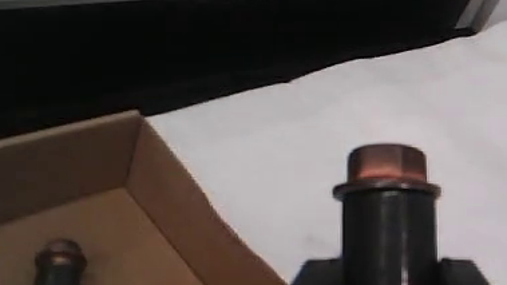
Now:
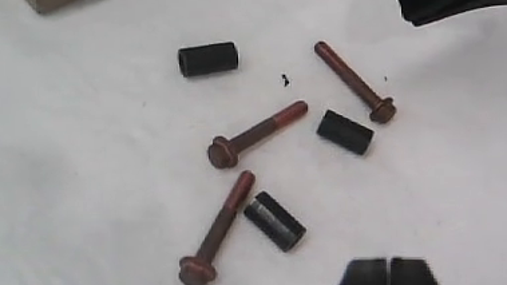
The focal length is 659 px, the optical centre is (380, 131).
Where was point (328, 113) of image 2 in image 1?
out of view
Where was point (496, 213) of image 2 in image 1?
out of view
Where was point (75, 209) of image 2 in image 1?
out of view
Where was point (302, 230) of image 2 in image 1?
out of view
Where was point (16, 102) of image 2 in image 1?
out of view
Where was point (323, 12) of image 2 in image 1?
out of view
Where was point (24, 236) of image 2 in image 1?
out of view
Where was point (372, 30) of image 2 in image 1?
out of view
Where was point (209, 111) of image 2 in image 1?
out of view
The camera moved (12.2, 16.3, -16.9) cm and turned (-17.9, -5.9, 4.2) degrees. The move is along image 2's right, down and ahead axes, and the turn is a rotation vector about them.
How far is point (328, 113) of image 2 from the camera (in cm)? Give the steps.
Same point in image 1: out of view, so can't triangulate
Depth ≈ 41.4 cm
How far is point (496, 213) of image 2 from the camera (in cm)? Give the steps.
Same point in image 1: out of view, so can't triangulate
Depth ≈ 43.4 cm
